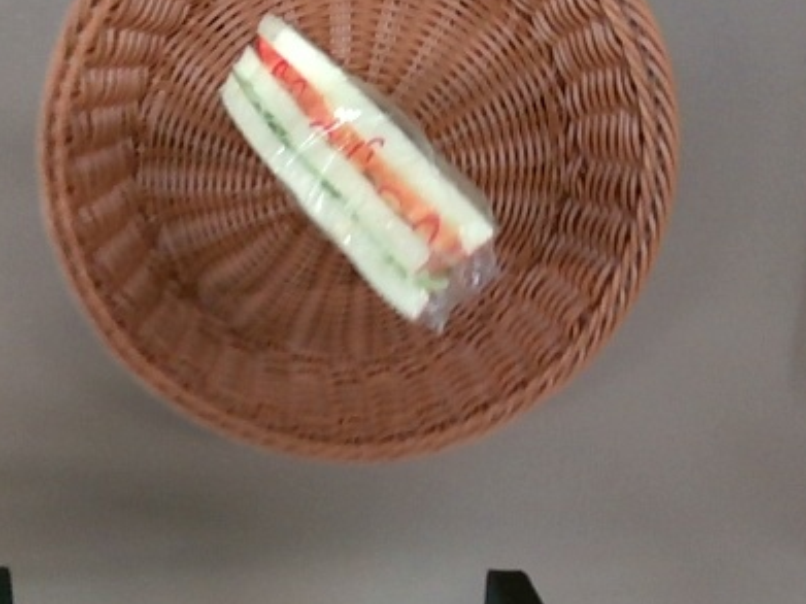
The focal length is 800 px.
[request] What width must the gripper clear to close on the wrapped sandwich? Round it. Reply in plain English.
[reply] About 5 cm.
